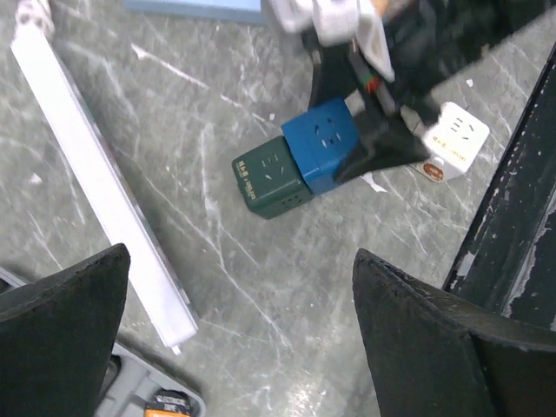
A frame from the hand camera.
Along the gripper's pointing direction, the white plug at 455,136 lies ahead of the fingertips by 213 mm.
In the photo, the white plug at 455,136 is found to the right of the gripper.
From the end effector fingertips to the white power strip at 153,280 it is 181 mm.
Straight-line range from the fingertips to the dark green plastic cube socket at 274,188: 188 mm.
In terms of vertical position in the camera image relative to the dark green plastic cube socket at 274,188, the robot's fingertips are further down.
